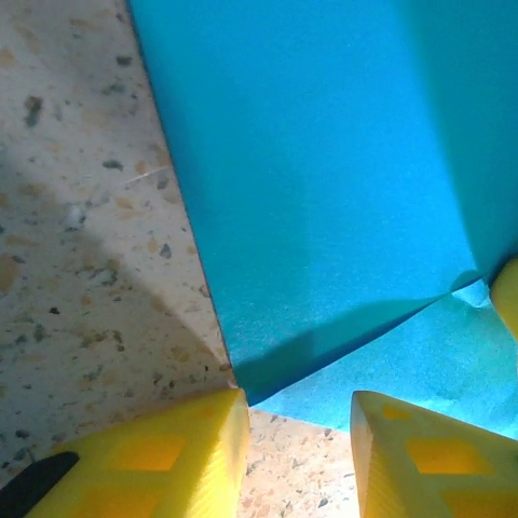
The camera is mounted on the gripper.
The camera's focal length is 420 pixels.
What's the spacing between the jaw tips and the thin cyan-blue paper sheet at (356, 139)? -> Roughly 6.1 centimetres.
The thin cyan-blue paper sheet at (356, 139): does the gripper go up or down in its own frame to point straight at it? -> Up.
